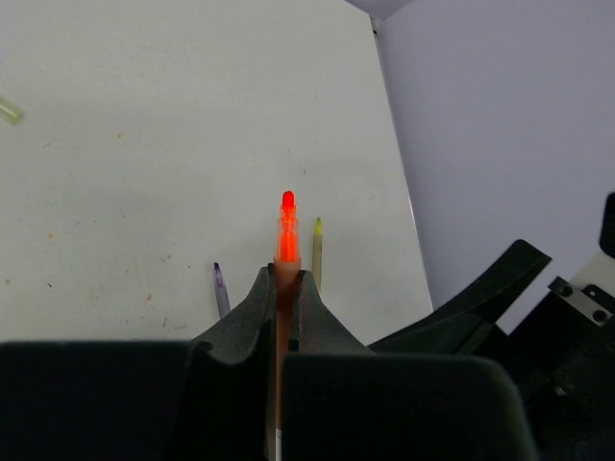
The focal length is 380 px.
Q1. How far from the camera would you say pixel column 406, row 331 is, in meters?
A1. It's 0.204 meters away.

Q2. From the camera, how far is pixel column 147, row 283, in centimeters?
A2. Around 34.1 centimeters.

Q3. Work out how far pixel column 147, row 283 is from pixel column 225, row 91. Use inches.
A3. Best guess: 9.5 inches.

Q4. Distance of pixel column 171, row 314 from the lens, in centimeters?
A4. The camera is 35.1 centimeters from pixel column 171, row 314.

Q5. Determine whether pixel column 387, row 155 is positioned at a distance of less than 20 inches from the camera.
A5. Nope.

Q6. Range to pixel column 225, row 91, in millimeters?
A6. 442 millimeters from the camera.

